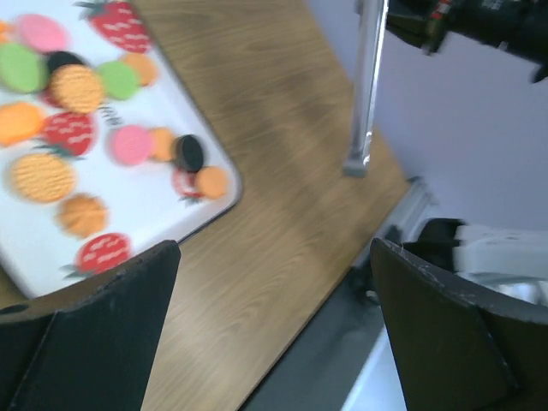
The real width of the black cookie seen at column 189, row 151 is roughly 37 mm.
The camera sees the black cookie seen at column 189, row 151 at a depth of 401 mm.
